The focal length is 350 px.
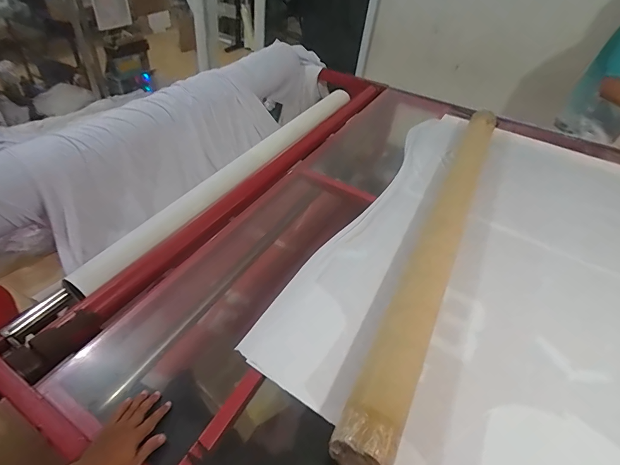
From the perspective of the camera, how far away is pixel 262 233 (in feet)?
4.503

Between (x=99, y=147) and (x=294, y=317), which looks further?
(x=99, y=147)

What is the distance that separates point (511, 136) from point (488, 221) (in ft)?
2.813

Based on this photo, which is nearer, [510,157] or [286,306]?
[286,306]

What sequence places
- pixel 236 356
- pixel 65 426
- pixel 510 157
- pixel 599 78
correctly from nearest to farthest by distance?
pixel 65 426, pixel 236 356, pixel 510 157, pixel 599 78

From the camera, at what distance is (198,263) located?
97.6 centimetres

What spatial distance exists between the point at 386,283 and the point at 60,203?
110.8 cm

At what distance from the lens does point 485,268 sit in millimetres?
1078

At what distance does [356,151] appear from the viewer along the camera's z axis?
1.945m

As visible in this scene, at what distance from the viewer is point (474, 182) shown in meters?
1.263

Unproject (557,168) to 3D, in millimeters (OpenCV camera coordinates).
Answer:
(1092, -285, 1663)

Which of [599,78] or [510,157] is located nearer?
[510,157]

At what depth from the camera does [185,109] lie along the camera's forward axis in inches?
60.09

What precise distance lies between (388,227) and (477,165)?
0.470m

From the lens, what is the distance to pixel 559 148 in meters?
1.836

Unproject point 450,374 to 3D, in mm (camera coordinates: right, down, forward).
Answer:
(310, 317, 815)

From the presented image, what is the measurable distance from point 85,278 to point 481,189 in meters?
1.368

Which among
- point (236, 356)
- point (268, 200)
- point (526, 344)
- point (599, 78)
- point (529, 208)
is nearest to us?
point (526, 344)

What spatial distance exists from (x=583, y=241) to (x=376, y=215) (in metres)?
0.694

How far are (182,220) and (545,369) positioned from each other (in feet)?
3.547

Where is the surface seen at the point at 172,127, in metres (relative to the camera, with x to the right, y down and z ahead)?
(-0.581, -0.439, 1.449)

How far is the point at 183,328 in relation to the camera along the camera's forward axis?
3.449 ft

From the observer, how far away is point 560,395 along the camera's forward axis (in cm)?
81.1
